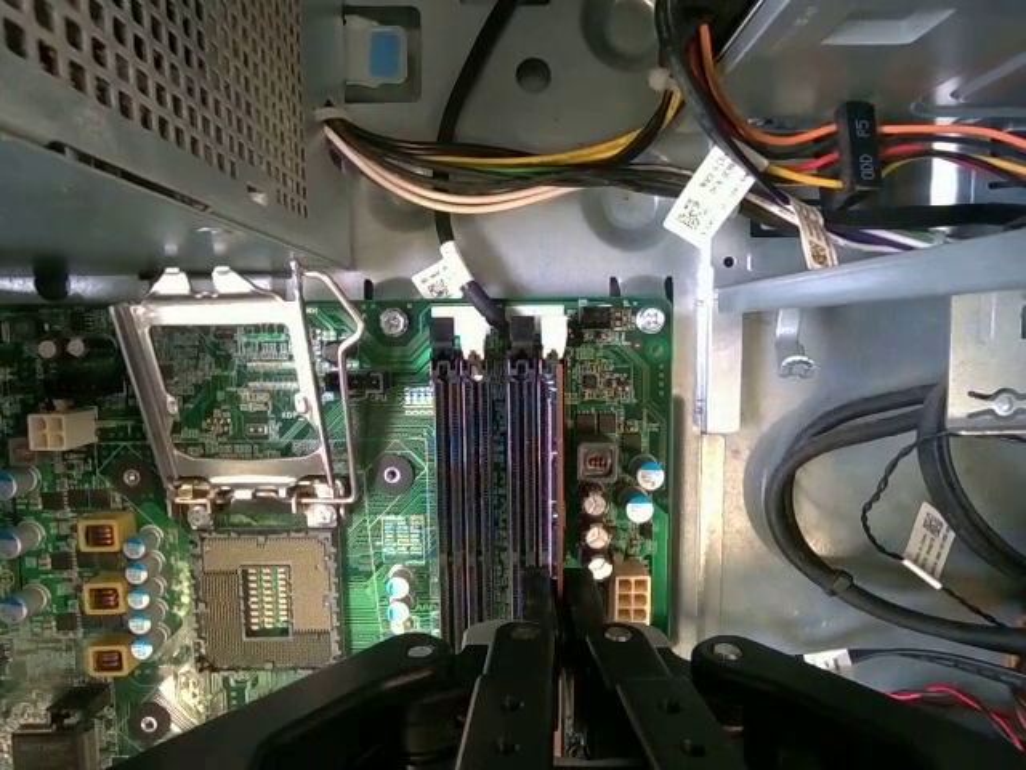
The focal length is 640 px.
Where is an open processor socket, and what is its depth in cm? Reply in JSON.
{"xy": [265, 602], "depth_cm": 18.5}
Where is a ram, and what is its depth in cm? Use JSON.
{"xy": [560, 466], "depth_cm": 16.3}
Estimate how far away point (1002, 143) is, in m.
0.161
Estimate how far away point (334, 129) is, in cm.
15.9
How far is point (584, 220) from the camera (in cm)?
18.7
